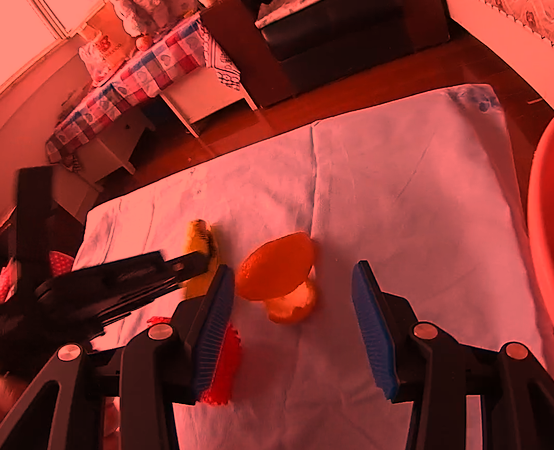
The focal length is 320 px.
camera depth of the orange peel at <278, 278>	20.3 centimeters
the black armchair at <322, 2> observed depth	96.8 centimeters
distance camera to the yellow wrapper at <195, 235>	27.5 centimeters
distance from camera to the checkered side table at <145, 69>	125.5 centimeters
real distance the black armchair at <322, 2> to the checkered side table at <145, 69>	83.5 centimeters
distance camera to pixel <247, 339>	21.8 centimeters
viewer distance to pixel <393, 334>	8.0 centimeters
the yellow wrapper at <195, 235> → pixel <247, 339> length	10.5 centimeters
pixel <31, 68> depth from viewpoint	145.4 centimeters
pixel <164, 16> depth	140.2 centimeters
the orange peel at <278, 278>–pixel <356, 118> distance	15.9 centimeters
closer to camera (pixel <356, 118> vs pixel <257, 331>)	pixel <257, 331>
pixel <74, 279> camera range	13.9 centimeters
